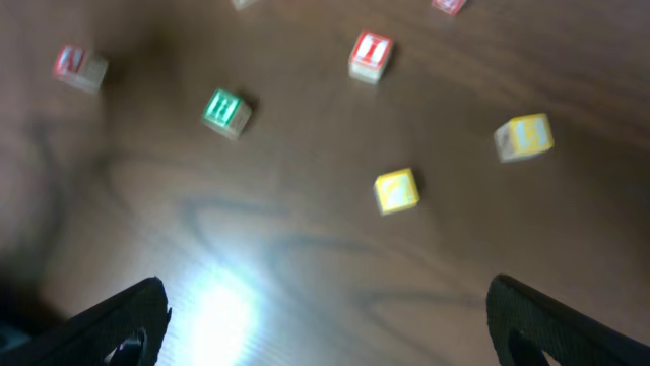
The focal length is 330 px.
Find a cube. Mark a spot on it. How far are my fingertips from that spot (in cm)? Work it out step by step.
Where the fingertips would meet: pixel (321, 302), depth ≈ 9.5 cm
Cube: pixel (373, 47), depth ≈ 30.2 cm
Ahead = object depth - fingertip depth = 30.2 - 9.5 = 20.7 cm
Right of the fingertips ≈ 4.7 cm
Down from the fingertips ≈ -15.8 cm
Straight-line distance = √(ahead² + right² + down²) = √(20.7² + 4.7² + (-15.8)²) = 26.5 cm
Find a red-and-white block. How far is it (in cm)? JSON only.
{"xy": [79, 65], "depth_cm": 33.6}
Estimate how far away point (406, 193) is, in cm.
28.0
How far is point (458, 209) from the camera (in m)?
0.302
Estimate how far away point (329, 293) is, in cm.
30.3
